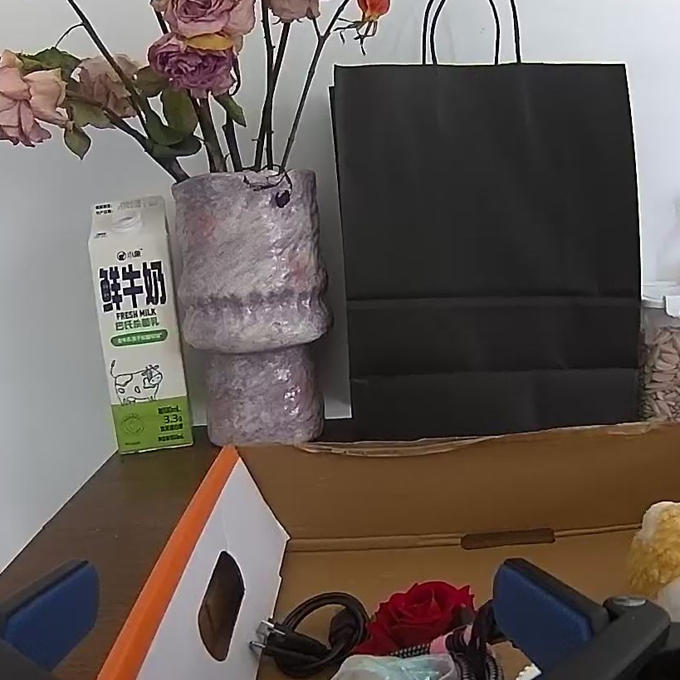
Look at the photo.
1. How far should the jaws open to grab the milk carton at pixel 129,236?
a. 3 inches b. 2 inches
a
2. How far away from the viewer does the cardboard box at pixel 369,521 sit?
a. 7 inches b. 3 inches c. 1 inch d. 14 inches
d
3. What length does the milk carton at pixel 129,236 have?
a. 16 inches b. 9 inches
b
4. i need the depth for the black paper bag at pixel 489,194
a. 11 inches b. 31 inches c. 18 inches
c
